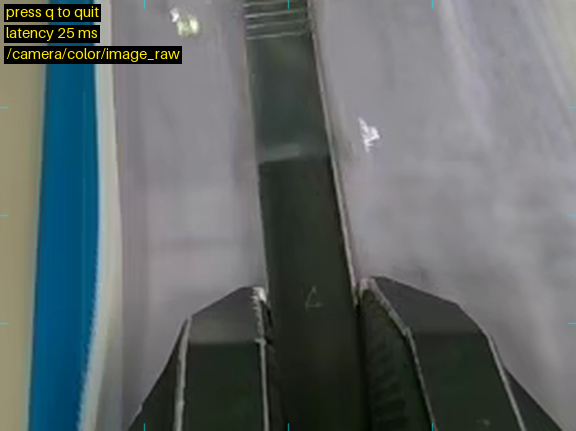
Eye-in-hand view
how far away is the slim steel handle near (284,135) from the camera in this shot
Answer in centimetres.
~10.9 centimeters
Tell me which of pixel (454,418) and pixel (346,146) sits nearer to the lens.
pixel (454,418)
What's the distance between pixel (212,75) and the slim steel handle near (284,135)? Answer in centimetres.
~1.5 centimeters
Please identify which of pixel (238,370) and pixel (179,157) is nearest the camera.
pixel (238,370)
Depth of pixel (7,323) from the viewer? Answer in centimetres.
~9.9 centimeters
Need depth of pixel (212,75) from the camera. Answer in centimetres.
~11.6 centimeters
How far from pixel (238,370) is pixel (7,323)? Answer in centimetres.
~3.9 centimeters
